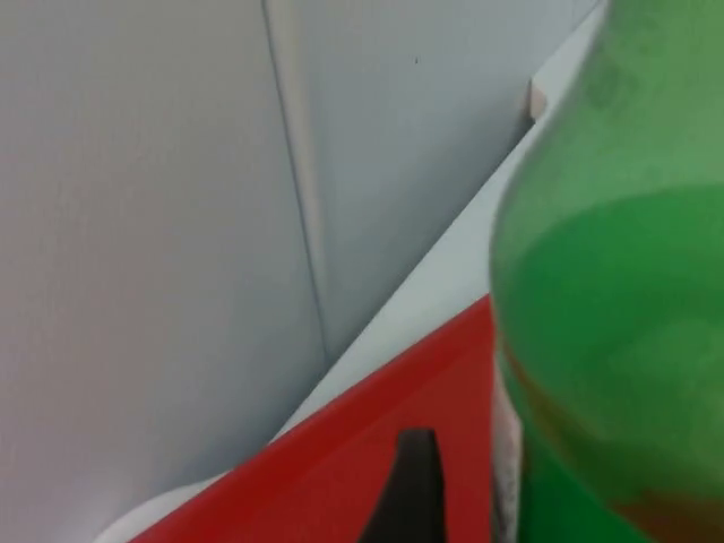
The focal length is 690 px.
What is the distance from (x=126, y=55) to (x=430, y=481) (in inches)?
5.96

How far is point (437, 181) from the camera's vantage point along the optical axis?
0.419 m

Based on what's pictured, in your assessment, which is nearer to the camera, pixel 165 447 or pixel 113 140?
pixel 113 140

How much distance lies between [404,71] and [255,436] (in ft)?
0.618

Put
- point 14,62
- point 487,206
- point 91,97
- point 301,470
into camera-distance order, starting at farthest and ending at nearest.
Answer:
point 487,206, point 301,470, point 91,97, point 14,62

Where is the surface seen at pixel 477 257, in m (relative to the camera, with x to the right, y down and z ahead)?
(0.057, -0.014, 0.350)

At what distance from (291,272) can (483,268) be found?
4.00 inches

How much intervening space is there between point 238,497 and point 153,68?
140 millimetres

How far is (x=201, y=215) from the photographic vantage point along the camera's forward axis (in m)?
0.237

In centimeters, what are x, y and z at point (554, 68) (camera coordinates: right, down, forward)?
(14.5, -16.6, 53.9)

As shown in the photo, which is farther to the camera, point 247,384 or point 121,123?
point 247,384

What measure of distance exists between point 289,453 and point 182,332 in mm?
57

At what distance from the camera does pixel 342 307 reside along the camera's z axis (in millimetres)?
347

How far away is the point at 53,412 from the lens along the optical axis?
202mm

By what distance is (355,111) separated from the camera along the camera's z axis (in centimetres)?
31.1

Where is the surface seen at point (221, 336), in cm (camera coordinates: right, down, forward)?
(-5.5, 2.0, 26.5)

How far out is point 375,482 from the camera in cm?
23.7

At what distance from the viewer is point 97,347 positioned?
8.32 inches

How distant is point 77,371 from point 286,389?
0.122 m

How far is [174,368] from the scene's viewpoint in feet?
0.807

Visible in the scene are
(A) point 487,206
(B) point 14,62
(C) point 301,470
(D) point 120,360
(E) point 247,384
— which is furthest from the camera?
(A) point 487,206

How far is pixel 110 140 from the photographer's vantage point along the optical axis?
0.637 feet

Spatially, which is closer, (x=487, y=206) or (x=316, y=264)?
(x=316, y=264)
